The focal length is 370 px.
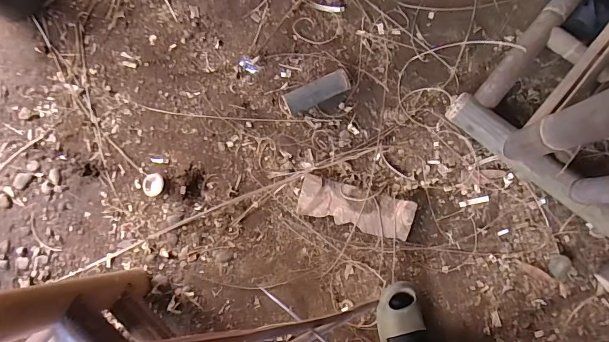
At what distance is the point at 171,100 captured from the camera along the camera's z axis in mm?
1044

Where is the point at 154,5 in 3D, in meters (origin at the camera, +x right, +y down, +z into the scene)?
(-0.429, -0.476, 1.071)

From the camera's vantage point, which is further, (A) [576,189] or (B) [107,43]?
(B) [107,43]

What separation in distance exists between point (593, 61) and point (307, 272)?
825 mm

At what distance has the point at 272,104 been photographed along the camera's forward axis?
103.1cm

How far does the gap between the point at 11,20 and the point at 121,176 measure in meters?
0.558

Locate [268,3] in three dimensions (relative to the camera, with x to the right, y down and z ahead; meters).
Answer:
(-0.102, -0.472, 1.052)

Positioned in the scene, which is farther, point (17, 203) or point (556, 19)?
point (17, 203)

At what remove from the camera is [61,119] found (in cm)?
105.2

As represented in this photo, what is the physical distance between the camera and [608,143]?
0.923 meters

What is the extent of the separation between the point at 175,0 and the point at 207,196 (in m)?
0.570

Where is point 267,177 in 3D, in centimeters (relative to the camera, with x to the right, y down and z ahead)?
(-10.0, 1.8, 100.4)

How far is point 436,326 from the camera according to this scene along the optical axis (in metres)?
0.928

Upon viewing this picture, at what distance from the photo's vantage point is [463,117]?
908 millimetres

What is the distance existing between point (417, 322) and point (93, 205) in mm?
893

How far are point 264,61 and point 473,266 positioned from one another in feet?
2.530

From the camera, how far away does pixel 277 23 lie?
1047 millimetres

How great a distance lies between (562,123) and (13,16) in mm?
1393

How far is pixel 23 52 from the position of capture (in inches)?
41.94

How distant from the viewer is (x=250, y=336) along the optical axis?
1.058 feet
